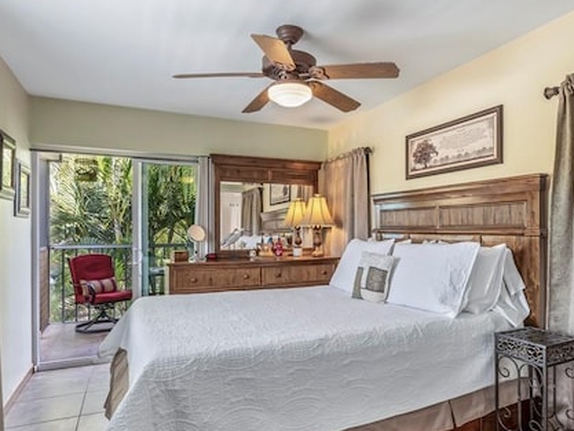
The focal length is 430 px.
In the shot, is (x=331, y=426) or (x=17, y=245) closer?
(x=331, y=426)

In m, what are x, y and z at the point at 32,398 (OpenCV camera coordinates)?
(-1.96, 1.43, 3.48)

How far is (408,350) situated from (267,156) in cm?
328

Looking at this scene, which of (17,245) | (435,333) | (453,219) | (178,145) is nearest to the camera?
(435,333)

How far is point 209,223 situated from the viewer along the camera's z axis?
466 cm

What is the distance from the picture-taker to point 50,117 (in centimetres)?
419

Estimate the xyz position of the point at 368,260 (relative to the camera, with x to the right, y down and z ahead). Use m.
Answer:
(0.59, 0.33, 3.03)

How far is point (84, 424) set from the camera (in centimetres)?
297

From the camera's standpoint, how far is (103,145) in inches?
171

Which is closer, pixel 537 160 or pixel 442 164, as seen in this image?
pixel 537 160

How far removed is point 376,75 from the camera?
2437 mm

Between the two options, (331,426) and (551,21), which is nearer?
(331,426)

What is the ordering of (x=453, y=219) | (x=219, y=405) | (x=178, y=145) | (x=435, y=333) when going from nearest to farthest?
(x=219, y=405)
(x=435, y=333)
(x=453, y=219)
(x=178, y=145)

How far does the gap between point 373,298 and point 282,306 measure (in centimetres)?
61

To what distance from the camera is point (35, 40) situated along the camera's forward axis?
2.95 meters

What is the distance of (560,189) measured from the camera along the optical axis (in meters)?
2.22

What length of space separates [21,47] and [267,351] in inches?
106

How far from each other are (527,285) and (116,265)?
527 centimetres

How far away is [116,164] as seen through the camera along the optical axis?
6.11 metres

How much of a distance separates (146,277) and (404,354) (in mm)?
3385

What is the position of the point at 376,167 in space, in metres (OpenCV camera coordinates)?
(0.90, -0.47, 4.19)

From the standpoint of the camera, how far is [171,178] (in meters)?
4.71

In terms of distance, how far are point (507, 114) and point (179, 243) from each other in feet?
11.4
